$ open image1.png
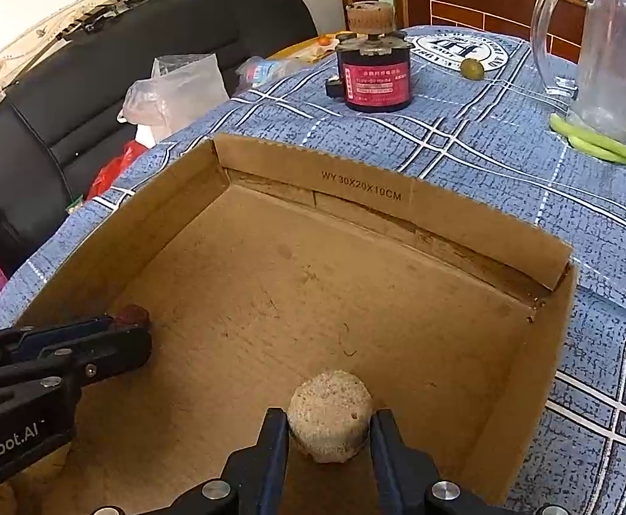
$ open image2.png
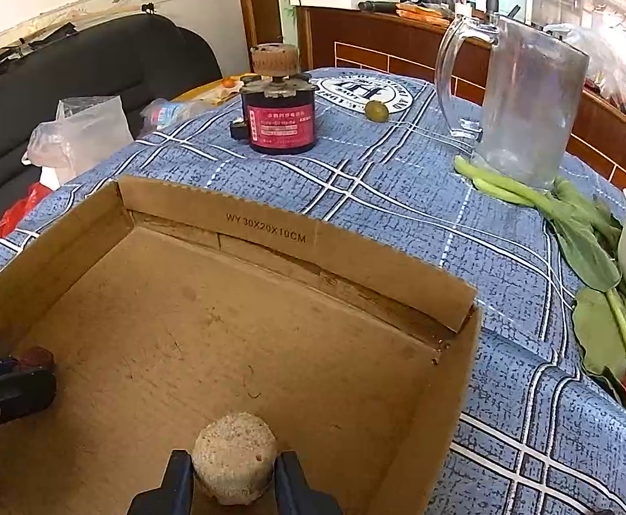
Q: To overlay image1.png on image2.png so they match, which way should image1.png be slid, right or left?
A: left
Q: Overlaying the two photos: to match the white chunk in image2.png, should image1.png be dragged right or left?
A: left
